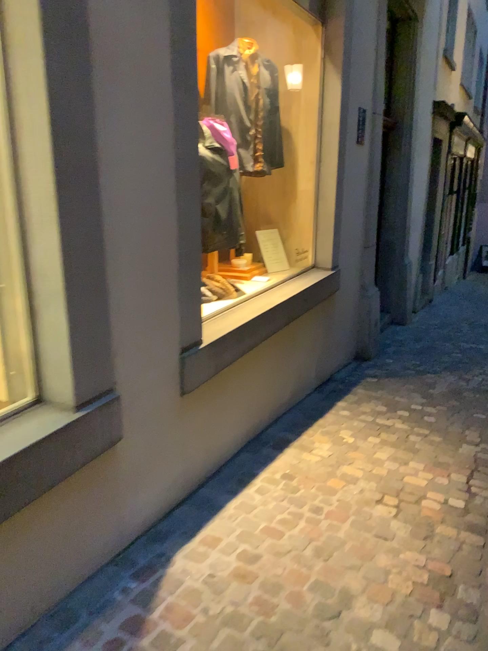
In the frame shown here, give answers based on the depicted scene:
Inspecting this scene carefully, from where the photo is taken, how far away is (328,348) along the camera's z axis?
14.5 ft

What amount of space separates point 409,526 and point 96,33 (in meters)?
2.26

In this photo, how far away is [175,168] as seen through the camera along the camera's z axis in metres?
2.06

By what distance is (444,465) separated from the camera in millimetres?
3012

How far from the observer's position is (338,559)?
82.8 inches

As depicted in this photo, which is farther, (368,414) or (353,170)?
(353,170)

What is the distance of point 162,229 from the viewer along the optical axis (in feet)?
6.72

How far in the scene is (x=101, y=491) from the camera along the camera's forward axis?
190 centimetres

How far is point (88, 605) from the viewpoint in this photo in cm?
175

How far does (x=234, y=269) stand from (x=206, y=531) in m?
1.96

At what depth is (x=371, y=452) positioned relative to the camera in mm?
3100

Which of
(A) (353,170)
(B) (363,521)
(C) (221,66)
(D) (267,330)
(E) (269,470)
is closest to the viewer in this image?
(B) (363,521)

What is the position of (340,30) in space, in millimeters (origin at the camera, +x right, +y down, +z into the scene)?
(684, -2015, 3770)

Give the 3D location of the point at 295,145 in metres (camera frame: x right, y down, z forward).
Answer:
(0.40, -1.33, 4.12)

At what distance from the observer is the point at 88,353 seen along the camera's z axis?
5.74ft

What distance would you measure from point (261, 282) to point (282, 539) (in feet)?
5.93

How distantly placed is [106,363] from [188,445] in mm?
799

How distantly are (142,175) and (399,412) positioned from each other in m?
2.69

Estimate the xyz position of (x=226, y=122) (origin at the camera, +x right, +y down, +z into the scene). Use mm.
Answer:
(-113, -1320, 3623)

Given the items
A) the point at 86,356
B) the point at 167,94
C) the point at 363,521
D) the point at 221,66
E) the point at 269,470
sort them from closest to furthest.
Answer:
the point at 86,356 < the point at 167,94 < the point at 363,521 < the point at 269,470 < the point at 221,66

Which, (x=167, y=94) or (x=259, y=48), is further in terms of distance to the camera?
(x=259, y=48)

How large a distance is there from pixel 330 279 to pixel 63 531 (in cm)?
289

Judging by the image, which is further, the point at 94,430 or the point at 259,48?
the point at 259,48
